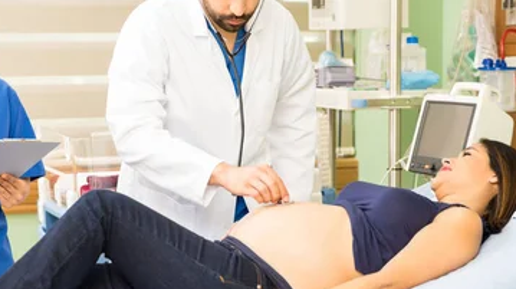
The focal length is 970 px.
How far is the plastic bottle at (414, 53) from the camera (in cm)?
368.2
